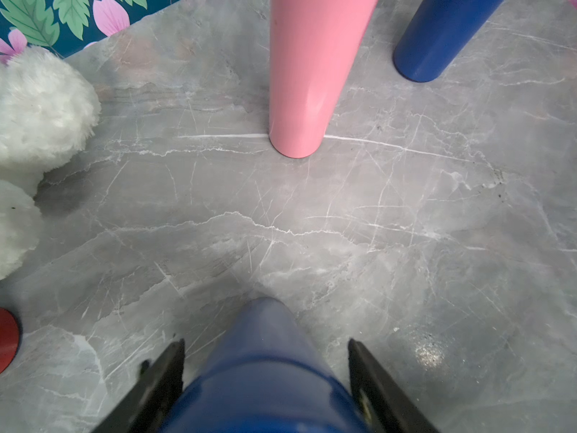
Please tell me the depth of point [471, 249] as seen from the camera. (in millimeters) 264 mm
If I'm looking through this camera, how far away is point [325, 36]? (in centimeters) 13.1 cm
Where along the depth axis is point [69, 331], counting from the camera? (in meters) 0.219 m
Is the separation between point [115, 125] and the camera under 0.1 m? no
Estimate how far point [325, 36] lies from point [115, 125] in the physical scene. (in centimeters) 25.6 cm
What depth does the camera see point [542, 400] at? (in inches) 9.4 in
